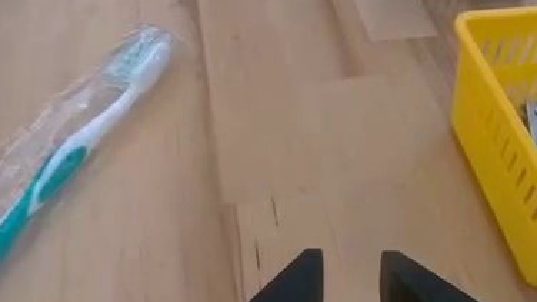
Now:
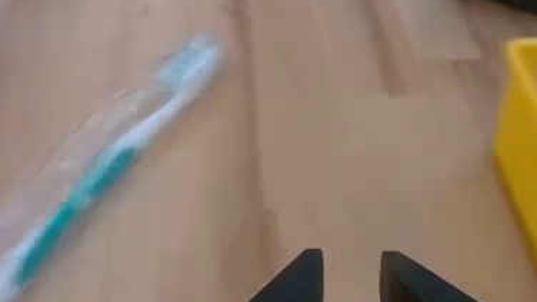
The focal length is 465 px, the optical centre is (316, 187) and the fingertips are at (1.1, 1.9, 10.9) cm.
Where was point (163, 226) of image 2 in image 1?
[119, 224]
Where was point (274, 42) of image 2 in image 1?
[228, 31]
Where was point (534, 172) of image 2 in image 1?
[491, 144]
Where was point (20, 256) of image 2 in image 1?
out of view
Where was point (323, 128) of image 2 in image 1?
[281, 115]
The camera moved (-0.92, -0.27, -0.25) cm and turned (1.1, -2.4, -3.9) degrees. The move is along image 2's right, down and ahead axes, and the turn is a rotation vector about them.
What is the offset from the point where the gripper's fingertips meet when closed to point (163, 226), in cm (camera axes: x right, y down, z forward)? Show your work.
Match in image 1: (119, 224)
Lens distortion: small
Without the rotation = (119, 224) rotated by (-1.1, 2.4, 3.9) degrees = (139, 220)
Shift in x = 139 − 163 = -24 px
Pixels from centre = 139 − 316 = -177 px
Depth = (focal length × move right − pixels from centre × move ahead) / shift = (465 × (-0.92) − (-177) × (-0.25)) / (-24) = (-427.8 − 44.25) / (-24) = -472.05 / (-24) = 19.7 cm
Right of the camera = (x − centre x) × depth / focal length = (163 − 316) × 19.7 / 465 = -6.5 cm
Down from the camera = (y − centre y) × depth / focal length = (226 − 187) × 19.7 / 465 = 1.7 cm
Offset = (right, down, depth) − fingertips = (-6.5, 1.7, 19.7) − (1.1, 1.9, 10.9) = (-7.6, -0.2, 8.8) cm
Would the fingertips close on that exact spot? no
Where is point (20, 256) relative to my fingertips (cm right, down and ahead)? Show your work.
Match in image 1: out of view, so can't triangulate
Depth ≈ 17.4 cm
Right of the camera = (x − centre x) × depth / focal length = (20 − 316) × 17.4 / 465 = -11.1 cm
Down from the camera = (y − centre y) × depth / focal length = (256 − 187) × 17.4 / 465 = 2.6 cm
Offset = (right, down, depth) − fingertips = (-11.1, 2.6, 17.4) − (1.1, 1.9, 10.9) = (-12.2, 0.7, 6.5) cm
Would the fingertips close on that exact spot? no
